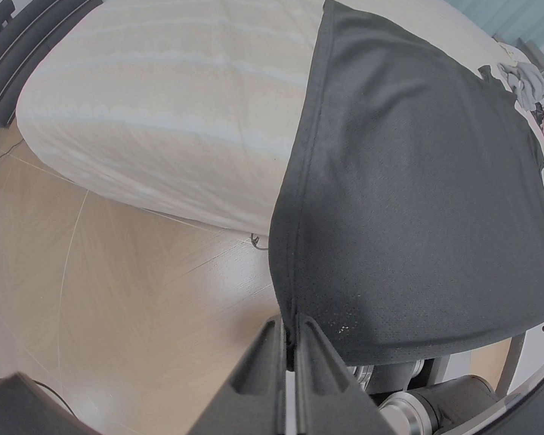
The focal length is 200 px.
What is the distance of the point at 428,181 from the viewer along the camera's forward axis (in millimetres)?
143

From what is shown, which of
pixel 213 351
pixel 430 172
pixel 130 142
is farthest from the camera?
pixel 213 351

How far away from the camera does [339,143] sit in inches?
5.48

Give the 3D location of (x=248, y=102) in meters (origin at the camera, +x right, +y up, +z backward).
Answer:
(-0.022, 0.098, -0.155)

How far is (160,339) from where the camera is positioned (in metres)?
0.480

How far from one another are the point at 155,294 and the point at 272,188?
1.762 ft

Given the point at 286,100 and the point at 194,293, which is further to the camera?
the point at 194,293

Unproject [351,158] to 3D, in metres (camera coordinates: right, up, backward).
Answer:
(0.061, 0.046, -0.140)

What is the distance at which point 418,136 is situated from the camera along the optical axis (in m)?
0.149

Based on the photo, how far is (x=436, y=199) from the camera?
0.463ft

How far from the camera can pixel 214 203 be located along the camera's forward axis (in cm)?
24.6

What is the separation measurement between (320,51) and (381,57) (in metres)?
0.080

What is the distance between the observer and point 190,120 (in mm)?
154

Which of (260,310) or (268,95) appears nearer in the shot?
(268,95)

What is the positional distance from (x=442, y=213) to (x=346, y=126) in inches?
4.66

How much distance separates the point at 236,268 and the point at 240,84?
470 millimetres

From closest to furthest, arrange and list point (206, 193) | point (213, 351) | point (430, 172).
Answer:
point (430, 172) → point (206, 193) → point (213, 351)

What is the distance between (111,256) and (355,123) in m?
0.725

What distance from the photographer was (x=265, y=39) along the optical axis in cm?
17.4

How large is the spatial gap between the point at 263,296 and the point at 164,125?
1.617 ft

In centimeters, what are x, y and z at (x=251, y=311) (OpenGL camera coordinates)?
(-6.1, -26.6, -52.3)

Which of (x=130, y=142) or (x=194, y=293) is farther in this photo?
(x=194, y=293)

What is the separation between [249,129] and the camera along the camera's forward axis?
154 mm
